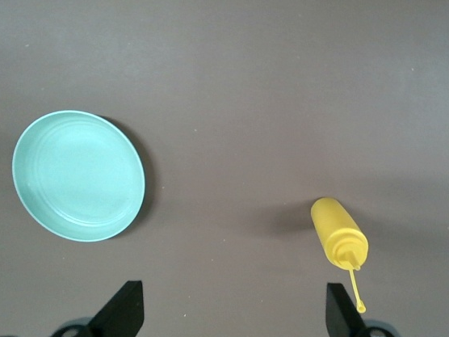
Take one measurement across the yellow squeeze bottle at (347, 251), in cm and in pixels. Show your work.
Physical size ≈ 4.5 cm
Edge pixels: (331, 261), (367, 241)
Size in pixels = √((367 − 331)² + (261 − 241)²) = 41 px
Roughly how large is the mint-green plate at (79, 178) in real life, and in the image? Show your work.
Physical size ≈ 19.8 cm
Edge pixels: (29, 126), (128, 225)
Size in pixels = √((128 − 29)² + (225 − 126)²) = 140 px
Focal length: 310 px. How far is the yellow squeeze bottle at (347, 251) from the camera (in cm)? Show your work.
Depth = focal length × physical size ÷ size in pixels = 310 × 4.5 ÷ 41 = 34.0 cm
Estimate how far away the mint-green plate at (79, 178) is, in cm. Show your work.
Depth = focal length × physical size ÷ size in pixels = 310 × 19.8 ÷ 140 = 43.8 cm
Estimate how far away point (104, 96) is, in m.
0.454
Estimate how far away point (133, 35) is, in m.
0.433
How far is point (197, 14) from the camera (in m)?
0.423
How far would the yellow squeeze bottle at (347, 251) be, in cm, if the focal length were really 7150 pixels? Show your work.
Depth = focal length × physical size ÷ size in pixels = 7150 × 4.5 ÷ 41 = 784.8 cm
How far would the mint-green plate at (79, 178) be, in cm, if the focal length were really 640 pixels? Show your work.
Depth = focal length × physical size ÷ size in pixels = 640 × 19.8 ÷ 140 = 90.5 cm
